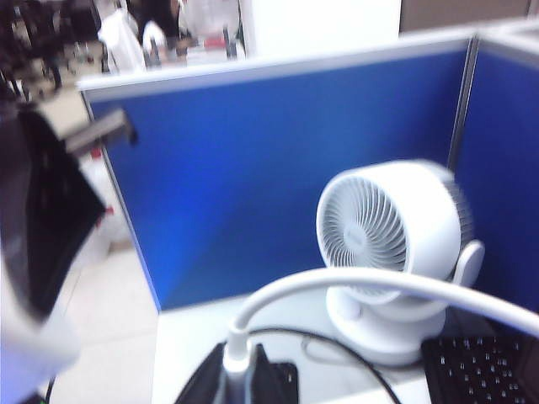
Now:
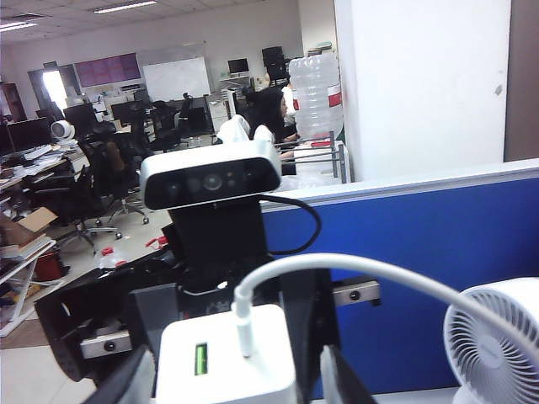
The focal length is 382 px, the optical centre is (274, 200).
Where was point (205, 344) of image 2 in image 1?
moved
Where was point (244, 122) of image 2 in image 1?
[131, 21]
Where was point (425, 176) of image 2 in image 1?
[295, 52]
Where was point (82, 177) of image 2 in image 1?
out of view
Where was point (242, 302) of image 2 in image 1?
moved
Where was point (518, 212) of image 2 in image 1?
[390, 94]
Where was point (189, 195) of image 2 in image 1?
moved
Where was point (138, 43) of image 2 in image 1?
out of view
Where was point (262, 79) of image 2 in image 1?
out of view
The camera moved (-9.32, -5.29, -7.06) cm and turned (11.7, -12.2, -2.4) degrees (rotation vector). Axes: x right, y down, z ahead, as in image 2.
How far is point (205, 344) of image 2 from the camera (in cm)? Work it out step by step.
Same point in image 1: it moved, so can't triangulate
Depth ≈ 13.4 cm
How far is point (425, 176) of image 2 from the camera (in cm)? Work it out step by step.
Same point in image 1: (295, 52)
Lens distortion: small
Without the rotation = (295, 52) rotated by (-11.7, 12.2, 2.4) degrees = (380, 136)
Disparity in x = 380 - 425 = -45 px
Pixels from centre = 380 - 274 = 106 px
Depth = (focal length · move right - pixels from centre · move ahead) / disparity = (382 · (-9.32) - 106 · (-7.06)) / (-45) = (-3560.24 - (-748.36)) / (-45) = -2811.88 / (-45) = 62.5 cm
